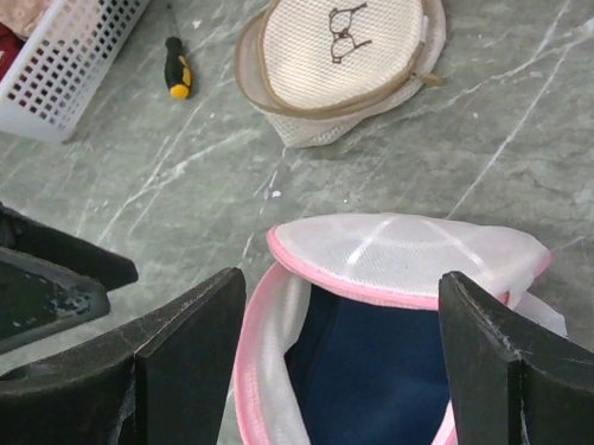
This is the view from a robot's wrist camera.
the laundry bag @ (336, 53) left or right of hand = Left.
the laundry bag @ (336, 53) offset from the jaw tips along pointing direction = 31.2cm.
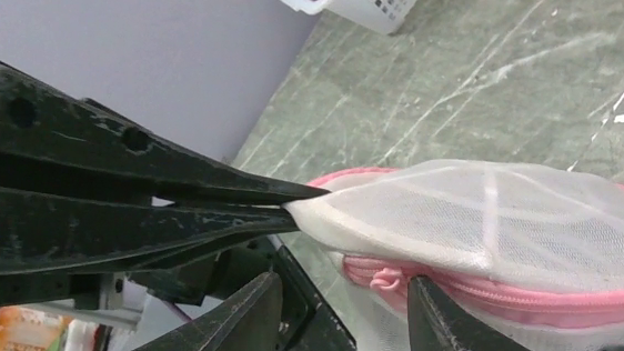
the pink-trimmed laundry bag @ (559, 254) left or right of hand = Right.
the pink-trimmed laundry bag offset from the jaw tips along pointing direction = 1.1cm.
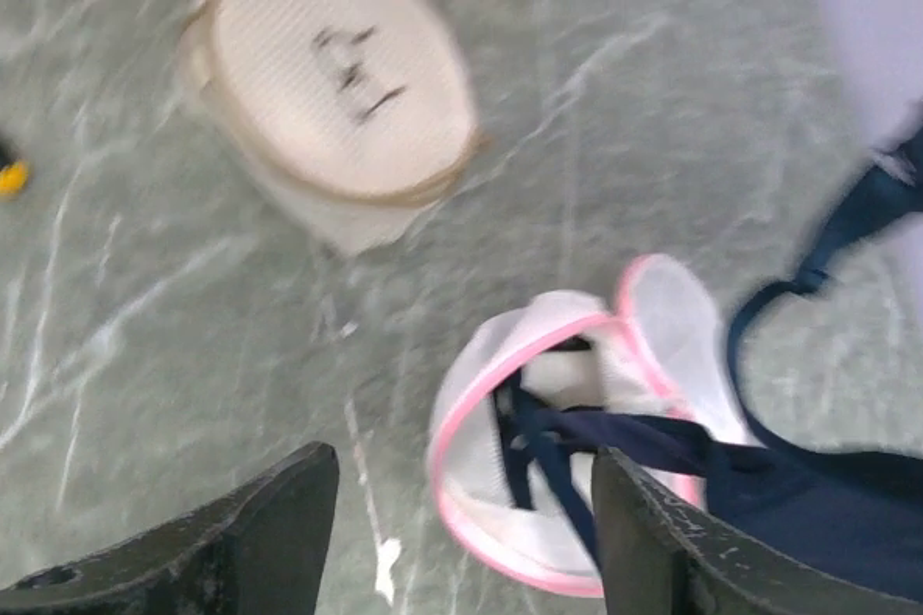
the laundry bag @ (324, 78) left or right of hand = Left.
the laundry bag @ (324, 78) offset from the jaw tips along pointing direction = 29.4cm.
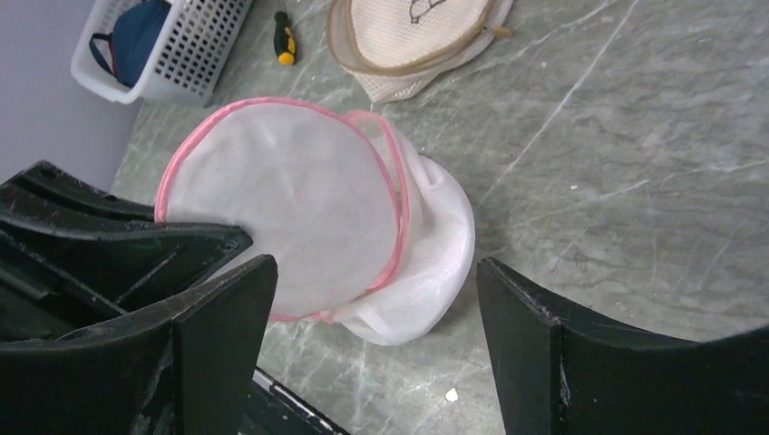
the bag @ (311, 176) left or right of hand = Left.
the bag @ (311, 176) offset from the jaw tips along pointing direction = 9.9cm.
